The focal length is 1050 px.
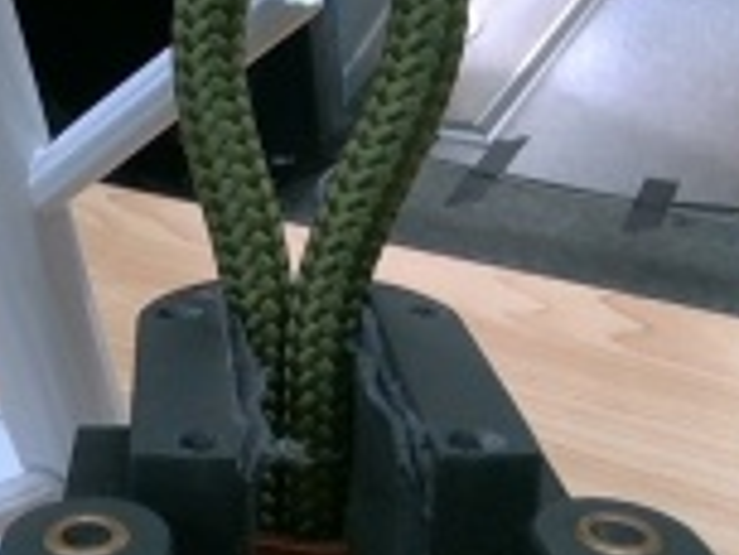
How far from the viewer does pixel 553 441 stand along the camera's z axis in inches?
13.96

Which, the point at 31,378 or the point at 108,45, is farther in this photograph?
the point at 108,45

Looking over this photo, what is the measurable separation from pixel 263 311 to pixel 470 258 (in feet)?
4.897

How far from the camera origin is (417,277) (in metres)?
0.430

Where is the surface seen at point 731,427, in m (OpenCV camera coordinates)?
(0.114, 0.048, 0.356)

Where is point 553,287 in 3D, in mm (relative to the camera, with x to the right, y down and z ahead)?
(69, 4, 420)

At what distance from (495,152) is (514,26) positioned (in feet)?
1.479

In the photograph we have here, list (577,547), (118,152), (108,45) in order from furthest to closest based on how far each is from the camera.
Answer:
(108,45)
(118,152)
(577,547)

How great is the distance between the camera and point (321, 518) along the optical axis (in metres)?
0.096

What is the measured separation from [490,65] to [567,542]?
6.579 ft

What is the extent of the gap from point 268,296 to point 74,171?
54mm

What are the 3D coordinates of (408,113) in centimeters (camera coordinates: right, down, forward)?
(0.3, -1.4, 9.1)

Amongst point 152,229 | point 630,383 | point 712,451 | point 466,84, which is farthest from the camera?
point 466,84

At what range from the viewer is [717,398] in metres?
0.367

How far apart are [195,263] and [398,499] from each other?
376mm

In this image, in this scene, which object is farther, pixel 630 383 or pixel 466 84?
pixel 466 84

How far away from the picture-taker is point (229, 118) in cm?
9.2

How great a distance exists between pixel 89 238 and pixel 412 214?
1.223 meters

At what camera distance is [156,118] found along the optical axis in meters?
0.127

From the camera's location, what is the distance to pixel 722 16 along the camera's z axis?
209.9 cm

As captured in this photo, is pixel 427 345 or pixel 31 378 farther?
pixel 31 378

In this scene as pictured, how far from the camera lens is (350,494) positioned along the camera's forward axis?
94mm

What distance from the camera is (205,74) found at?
91mm
